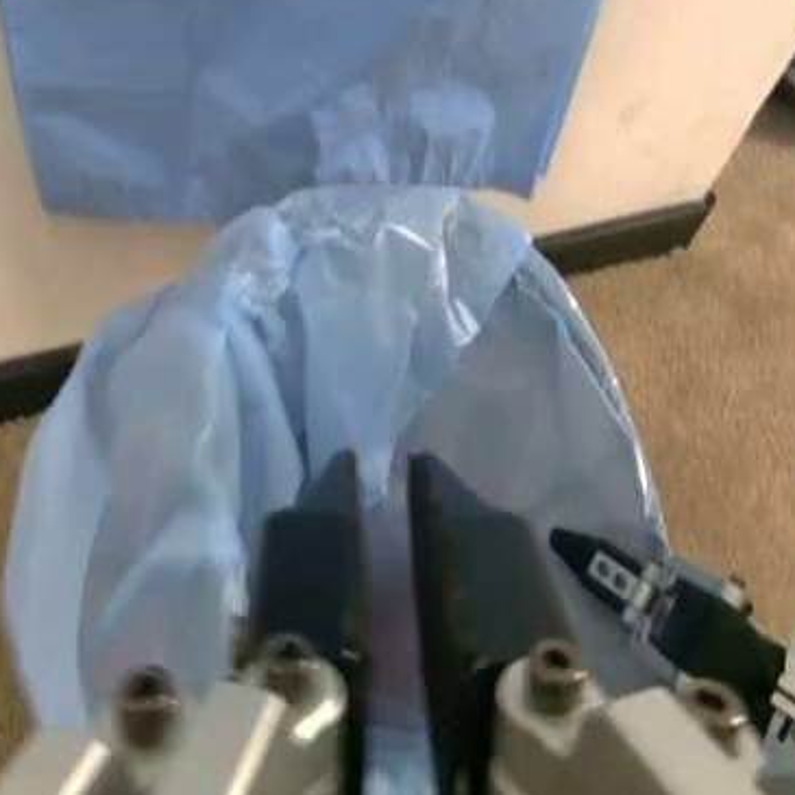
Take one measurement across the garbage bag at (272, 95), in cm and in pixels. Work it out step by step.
Real span ≈ 33.6 cm
Endpoints: (18, 95), (569, 95)
Span in pixels = 569 - 18 = 551 px
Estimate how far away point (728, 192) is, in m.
0.839
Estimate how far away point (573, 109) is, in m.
0.571
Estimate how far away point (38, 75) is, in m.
0.367
